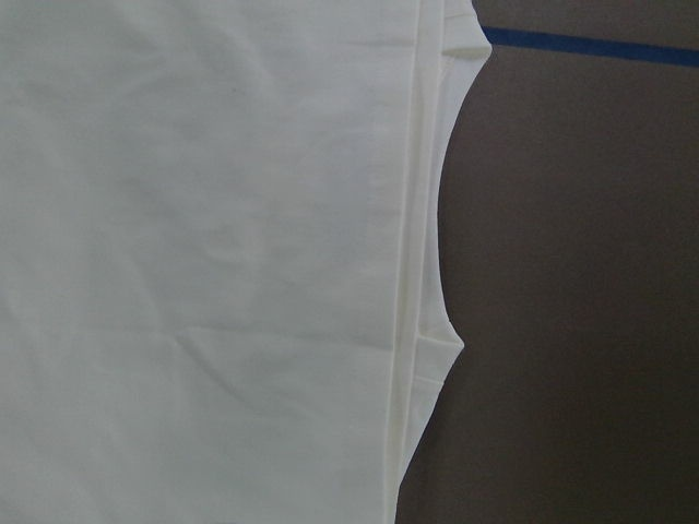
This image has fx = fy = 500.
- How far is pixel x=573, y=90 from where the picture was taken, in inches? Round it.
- I'd say 11 inches.
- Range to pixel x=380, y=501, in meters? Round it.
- I'd say 0.25 meters.
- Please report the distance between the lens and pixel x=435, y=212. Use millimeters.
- Around 272 millimeters.
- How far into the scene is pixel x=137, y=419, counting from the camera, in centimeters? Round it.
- Its depth is about 26 centimeters.
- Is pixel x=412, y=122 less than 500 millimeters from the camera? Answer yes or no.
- Yes
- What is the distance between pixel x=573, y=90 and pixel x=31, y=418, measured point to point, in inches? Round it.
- Approximately 13 inches.
